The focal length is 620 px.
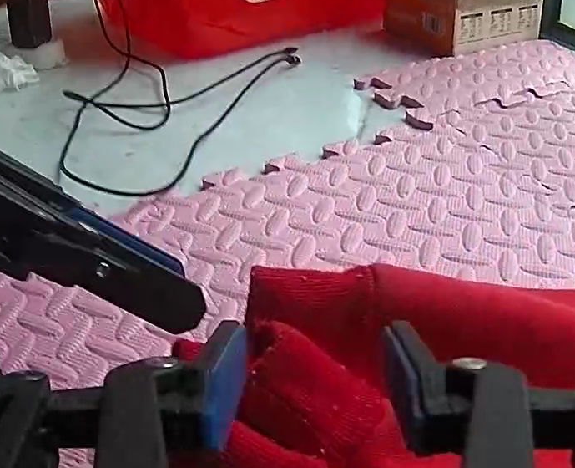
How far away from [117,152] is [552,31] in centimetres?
61.3

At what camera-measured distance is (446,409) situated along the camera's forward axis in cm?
9.2

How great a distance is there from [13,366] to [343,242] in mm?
232

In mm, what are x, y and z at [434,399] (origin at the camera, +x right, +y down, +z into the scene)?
(23, 27, 95)

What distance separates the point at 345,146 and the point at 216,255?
0.596 feet

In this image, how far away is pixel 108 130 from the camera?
0.588m

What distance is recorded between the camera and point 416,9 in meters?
0.747

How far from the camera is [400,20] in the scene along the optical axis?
2.571ft

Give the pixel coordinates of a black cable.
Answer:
(163,109)

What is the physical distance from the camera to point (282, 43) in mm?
776

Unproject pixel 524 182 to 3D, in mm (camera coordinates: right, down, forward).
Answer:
(196, -41, 487)

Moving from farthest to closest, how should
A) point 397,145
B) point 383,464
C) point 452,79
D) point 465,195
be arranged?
1. point 452,79
2. point 397,145
3. point 465,195
4. point 383,464

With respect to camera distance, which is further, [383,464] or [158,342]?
[158,342]

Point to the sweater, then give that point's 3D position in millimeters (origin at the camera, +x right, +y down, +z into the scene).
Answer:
[488, 326], at (77, 36, 229)

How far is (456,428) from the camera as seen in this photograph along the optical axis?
3.60 inches

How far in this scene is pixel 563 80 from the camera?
656 mm

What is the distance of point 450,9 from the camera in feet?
2.288

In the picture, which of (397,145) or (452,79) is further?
(452,79)

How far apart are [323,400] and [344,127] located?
414 millimetres
